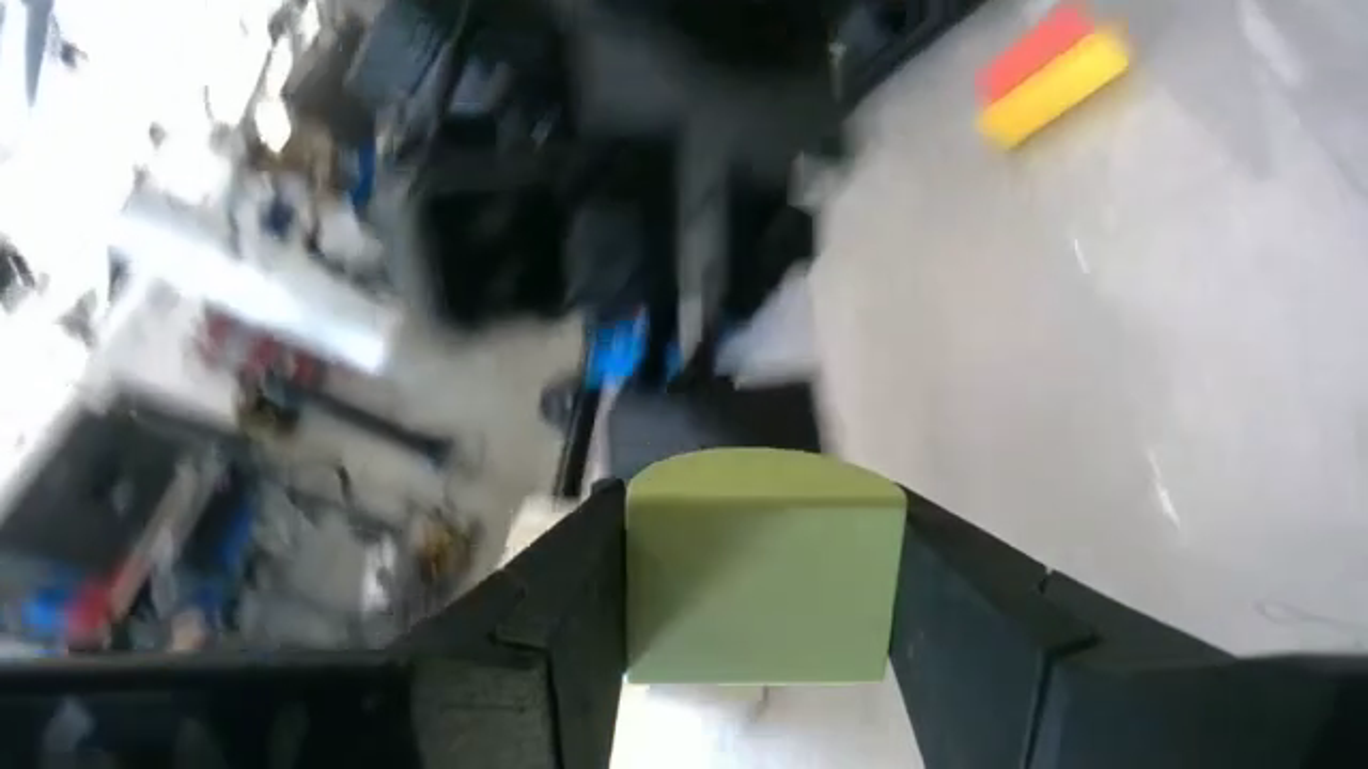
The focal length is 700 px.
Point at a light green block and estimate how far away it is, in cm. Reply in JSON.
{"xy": [762, 524], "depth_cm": 9.7}
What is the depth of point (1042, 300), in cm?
35.7
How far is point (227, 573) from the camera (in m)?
3.137
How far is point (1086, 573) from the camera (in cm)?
27.9
